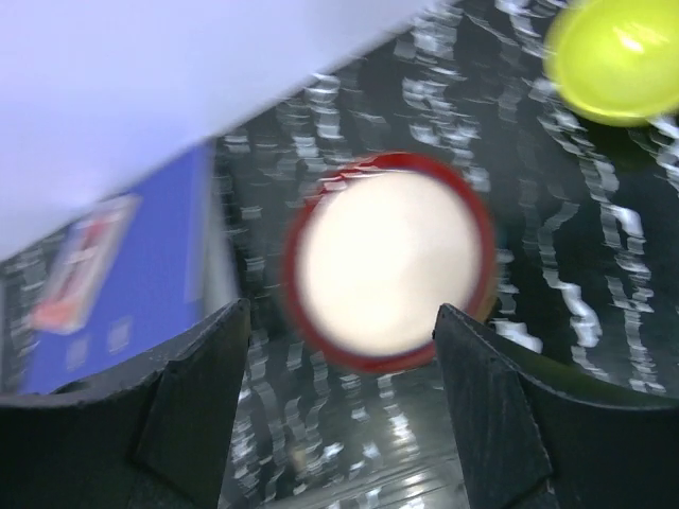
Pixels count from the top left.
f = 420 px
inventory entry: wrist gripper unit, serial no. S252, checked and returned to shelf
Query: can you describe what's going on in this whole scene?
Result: two dark gripper fingers reach in from the bottom over a dark surface with white markings, where a round item with a red rim and a whitish middle sits. a shiny yellow-green object is at the top right, and a blue box-like item is on the left beside a big pale area. most of it is out of focus.
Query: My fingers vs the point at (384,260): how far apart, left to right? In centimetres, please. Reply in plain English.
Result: Around 4.1 centimetres to the right.
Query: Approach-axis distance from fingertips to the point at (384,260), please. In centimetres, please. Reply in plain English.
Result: Roughly 17.1 centimetres ahead of the tips.
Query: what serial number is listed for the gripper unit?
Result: the serial number listed is S252.
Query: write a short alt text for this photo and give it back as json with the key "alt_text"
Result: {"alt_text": "blurry view past two dark gripper fingers of a round white item with a red rim on a black and white patterned surface, with a yellow-green object and a blue box-like item nearby"}
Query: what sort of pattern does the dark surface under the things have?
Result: broken white streaks and blotches on black
